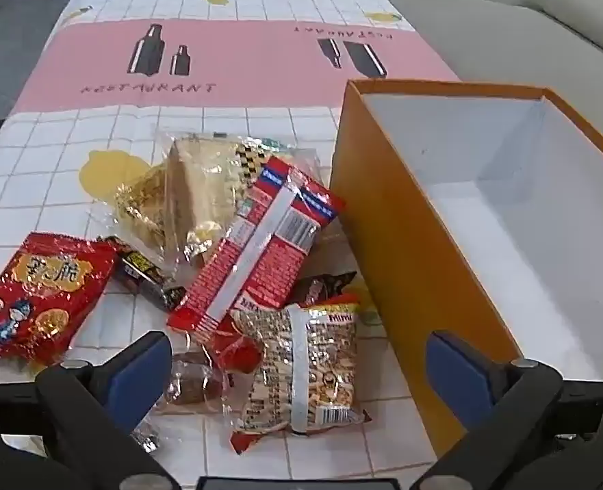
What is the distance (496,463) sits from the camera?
67 mm

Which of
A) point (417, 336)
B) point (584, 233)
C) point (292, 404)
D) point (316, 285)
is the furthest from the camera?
point (584, 233)

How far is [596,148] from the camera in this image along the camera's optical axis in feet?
1.26

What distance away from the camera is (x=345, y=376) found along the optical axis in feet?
0.95

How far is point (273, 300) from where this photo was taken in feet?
1.08

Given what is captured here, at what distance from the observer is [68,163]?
0.45 metres

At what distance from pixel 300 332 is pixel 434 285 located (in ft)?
0.27

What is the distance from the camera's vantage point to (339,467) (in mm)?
285

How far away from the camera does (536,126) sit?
0.45 meters

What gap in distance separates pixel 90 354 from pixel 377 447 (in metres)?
0.20

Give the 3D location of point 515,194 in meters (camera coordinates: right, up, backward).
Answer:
(0.219, 0.050, -0.490)

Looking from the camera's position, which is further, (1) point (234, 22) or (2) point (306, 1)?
(2) point (306, 1)

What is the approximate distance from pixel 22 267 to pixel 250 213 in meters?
0.17

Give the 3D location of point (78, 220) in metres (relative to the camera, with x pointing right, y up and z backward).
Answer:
(-0.187, 0.019, -0.401)

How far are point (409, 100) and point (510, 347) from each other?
25.6cm

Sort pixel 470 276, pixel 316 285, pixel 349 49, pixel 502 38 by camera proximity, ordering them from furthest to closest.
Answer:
pixel 502 38
pixel 349 49
pixel 316 285
pixel 470 276

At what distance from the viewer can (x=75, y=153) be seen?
0.47 meters

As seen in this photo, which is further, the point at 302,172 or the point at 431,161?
the point at 431,161

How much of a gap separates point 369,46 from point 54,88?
0.46 metres

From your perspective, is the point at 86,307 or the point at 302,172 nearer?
the point at 86,307

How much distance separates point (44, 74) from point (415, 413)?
0.60m

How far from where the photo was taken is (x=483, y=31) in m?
0.86

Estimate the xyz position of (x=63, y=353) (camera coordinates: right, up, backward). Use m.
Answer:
(-0.159, -0.074, -0.312)
